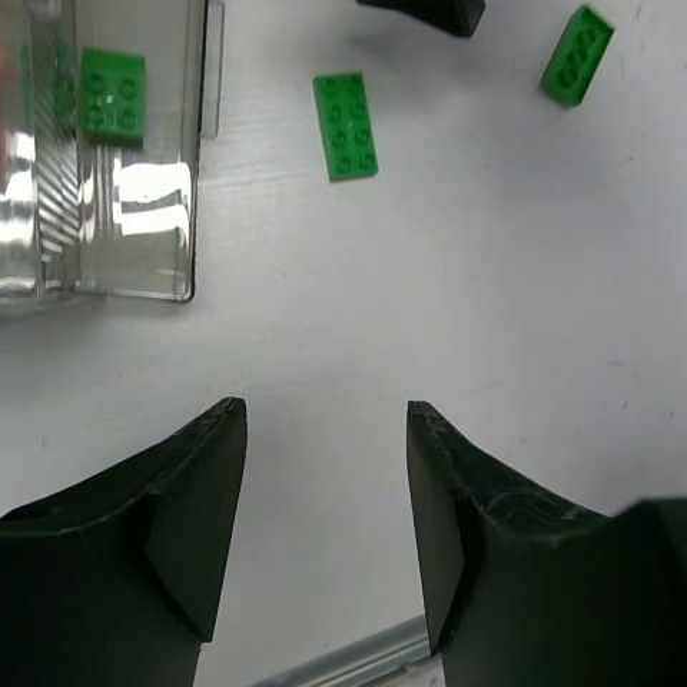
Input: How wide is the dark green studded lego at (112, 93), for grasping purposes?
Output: 0.033 m
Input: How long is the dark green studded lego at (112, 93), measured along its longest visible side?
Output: 0.047 m
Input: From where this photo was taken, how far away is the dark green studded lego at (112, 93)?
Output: 0.299 m
